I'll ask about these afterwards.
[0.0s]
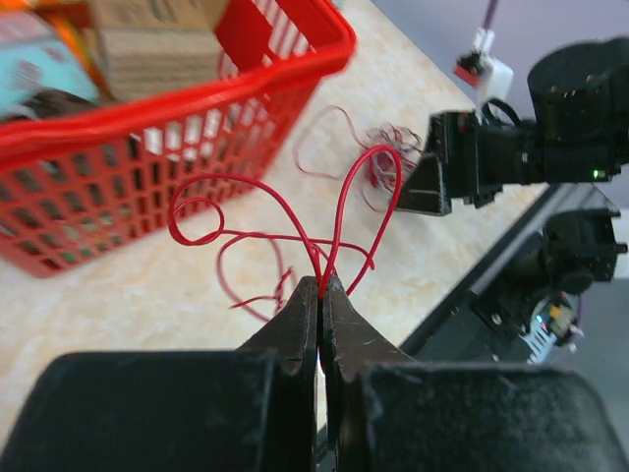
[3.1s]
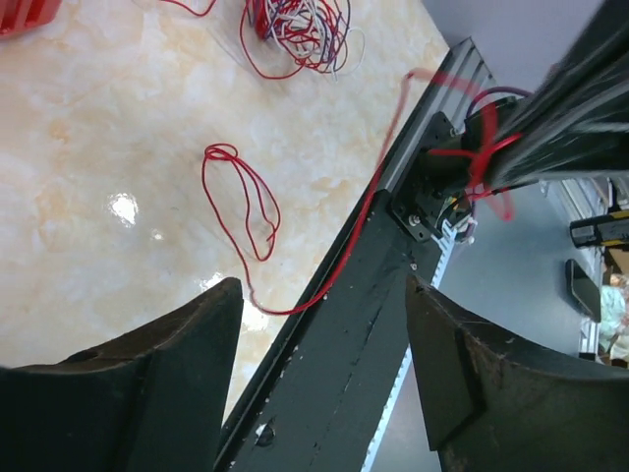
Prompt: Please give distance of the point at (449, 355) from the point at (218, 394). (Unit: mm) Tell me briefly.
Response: ~69 millimeters

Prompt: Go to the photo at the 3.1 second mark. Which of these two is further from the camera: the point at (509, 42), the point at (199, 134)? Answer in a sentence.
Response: That's the point at (509, 42).

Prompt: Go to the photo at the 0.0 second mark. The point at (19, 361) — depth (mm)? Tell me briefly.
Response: Roughly 342 millimeters from the viewpoint.

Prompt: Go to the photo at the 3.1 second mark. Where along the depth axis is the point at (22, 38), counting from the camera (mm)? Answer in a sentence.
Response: I'd estimate 235 millimeters.

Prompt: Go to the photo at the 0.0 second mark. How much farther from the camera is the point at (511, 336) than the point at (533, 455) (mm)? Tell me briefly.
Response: 473 millimeters.

